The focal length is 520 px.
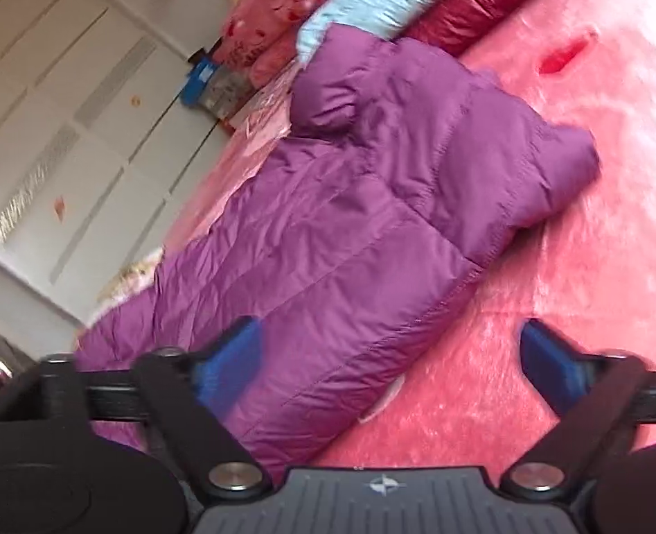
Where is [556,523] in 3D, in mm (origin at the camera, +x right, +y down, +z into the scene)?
(25, 30, 50)

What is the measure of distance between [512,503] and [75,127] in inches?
116.21

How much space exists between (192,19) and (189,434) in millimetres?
3000

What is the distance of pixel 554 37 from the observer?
0.391 metres

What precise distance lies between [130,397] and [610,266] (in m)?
0.229

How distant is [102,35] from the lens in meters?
2.643

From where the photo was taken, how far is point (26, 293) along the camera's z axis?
270.3cm

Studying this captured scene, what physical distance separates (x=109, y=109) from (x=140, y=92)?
223 millimetres

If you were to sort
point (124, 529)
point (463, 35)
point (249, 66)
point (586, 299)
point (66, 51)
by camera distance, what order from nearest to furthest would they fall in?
point (124, 529)
point (586, 299)
point (463, 35)
point (249, 66)
point (66, 51)

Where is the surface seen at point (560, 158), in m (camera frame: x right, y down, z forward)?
(0.120, -0.056, 0.245)

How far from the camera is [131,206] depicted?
2.646 m

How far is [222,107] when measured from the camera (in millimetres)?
2783

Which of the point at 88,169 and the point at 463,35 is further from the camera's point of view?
the point at 88,169

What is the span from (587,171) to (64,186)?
8.935 feet

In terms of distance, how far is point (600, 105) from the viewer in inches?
11.90

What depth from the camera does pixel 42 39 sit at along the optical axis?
2.442 meters

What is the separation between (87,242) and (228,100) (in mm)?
1082

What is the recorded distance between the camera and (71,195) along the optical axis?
8.131 ft

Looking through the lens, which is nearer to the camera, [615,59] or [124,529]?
[124,529]

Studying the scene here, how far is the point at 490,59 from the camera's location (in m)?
0.479

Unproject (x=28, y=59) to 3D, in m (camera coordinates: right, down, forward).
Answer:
(-1.749, -1.092, 2.387)

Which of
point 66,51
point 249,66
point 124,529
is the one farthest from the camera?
point 66,51

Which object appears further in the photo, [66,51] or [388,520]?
[66,51]
